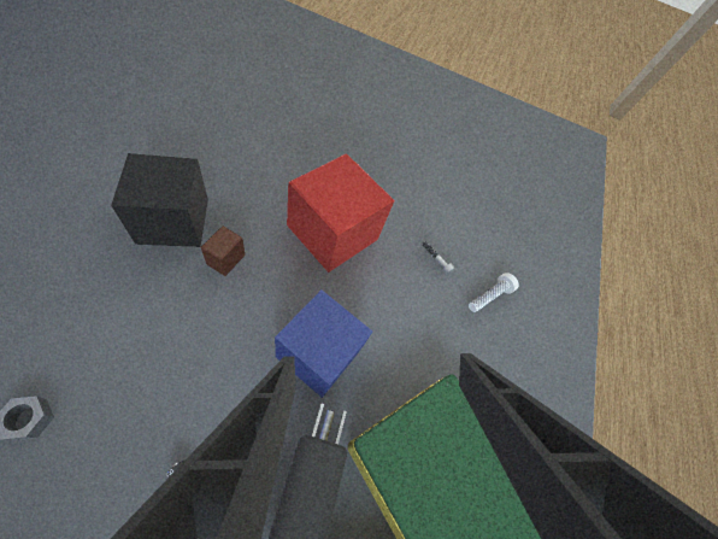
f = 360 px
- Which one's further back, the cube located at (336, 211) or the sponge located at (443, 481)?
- The cube.
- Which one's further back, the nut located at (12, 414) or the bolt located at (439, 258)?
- The bolt.
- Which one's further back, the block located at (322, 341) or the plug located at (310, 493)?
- The block.
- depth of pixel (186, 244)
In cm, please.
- Around 24.9cm.
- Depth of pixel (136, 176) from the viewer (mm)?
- Around 222mm.
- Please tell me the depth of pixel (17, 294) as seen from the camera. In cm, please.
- Around 21.5cm.
